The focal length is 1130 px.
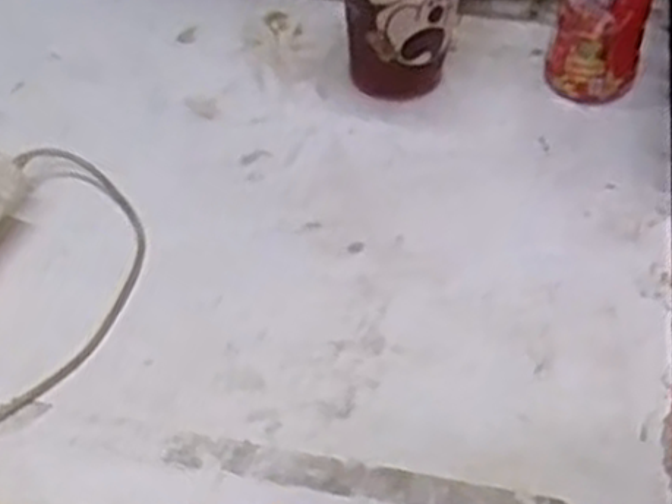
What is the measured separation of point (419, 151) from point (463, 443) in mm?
222

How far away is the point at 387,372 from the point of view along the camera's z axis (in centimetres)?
57.5

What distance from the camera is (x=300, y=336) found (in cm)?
58.8

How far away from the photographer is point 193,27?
79.2 centimetres

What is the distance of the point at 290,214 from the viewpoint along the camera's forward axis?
0.655m

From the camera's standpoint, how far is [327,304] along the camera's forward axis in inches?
23.89

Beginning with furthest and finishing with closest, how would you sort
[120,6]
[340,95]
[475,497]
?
[120,6] > [340,95] > [475,497]

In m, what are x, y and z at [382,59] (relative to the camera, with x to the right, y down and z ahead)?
(0.029, -0.119, 0.704)

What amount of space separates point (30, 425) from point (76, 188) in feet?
0.560

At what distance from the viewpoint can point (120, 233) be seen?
2.119 feet

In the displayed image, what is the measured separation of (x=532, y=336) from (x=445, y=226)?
0.305 feet

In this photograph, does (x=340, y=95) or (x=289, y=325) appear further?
(x=340, y=95)

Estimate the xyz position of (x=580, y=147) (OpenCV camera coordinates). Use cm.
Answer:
(15.0, -6.4, 70.3)

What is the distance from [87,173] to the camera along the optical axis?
0.673 m

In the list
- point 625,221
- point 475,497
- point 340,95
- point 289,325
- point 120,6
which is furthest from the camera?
point 120,6

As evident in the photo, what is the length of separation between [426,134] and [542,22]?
0.151 metres

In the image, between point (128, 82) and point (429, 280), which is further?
point (128, 82)

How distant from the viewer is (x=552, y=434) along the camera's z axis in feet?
1.793

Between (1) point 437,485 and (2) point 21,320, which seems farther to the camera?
(2) point 21,320

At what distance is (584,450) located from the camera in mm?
541

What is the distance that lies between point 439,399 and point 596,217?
16.5cm

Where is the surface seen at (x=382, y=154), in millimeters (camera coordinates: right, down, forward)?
(29, -60, 698)

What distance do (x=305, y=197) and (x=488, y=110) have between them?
14.8 cm
